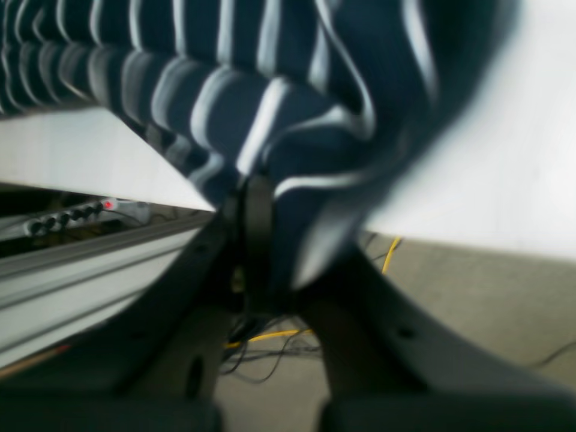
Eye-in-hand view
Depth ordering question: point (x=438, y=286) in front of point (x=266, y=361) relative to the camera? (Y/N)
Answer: Y
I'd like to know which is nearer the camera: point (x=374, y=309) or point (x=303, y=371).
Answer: point (x=374, y=309)
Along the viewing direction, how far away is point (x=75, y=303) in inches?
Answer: 10.3 inches
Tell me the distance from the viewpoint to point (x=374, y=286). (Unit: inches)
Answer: 2.9 inches
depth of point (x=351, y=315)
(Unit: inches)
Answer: 2.7 inches
